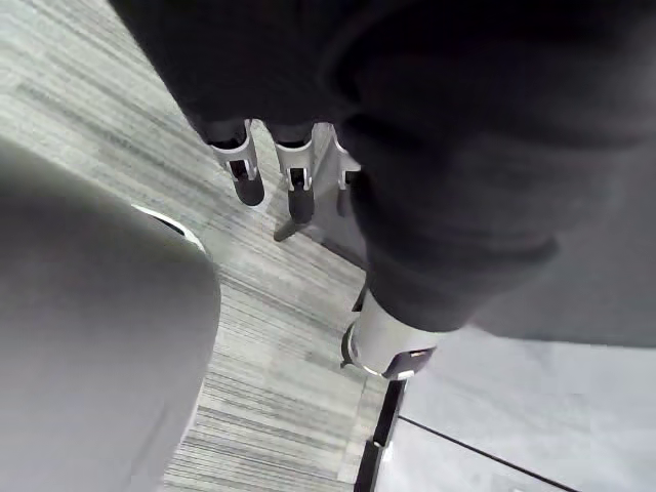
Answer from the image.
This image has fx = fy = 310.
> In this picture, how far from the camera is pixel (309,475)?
0.645 m
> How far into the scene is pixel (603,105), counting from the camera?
0.043 m
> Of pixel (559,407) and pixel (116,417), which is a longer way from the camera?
Pixel (559,407)
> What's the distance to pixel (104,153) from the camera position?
0.503 m
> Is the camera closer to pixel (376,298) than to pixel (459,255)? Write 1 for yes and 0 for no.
0
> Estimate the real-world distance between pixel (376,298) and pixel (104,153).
0.582 m
